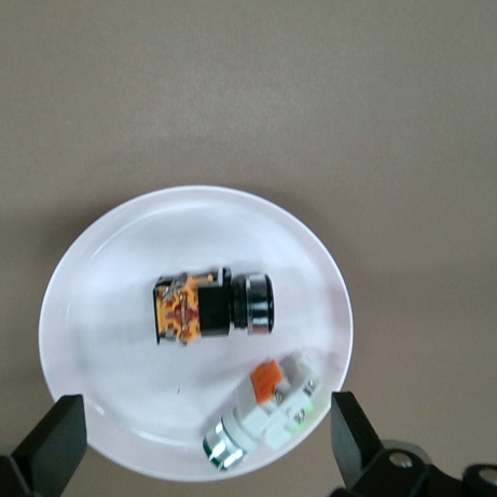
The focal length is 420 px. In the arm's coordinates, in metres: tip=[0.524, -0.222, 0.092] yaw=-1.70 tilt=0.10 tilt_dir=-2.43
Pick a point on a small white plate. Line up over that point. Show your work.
Small white plate: pixel (154, 398)
Where the gripper would land: (205, 333)
Offset right in the picture: about -0.033 m
Offset up in the picture: about -0.053 m
Picture right, in the arm's axes = (cos(yaw), sin(yaw)) = (cos(-1.70), sin(-1.70)) = (-0.129, -0.992)
Picture up, in the arm's axes = (-sin(yaw), cos(yaw)) = (0.992, -0.129)
Move = offset right * picture right + offset up * picture up = -0.033 * (-0.129, -0.992) + (-0.053) * (0.992, -0.129) = (-0.048, 0.040) m
Goal = tip + move = (0.524, -0.222) + (-0.048, 0.040) = (0.476, -0.182) m
Length of the move = sqrt((-0.048)^2 + 0.040^2) = 0.062 m
Lined up to begin with (within 0.02 m)? 0.062 >= 0.02, so no
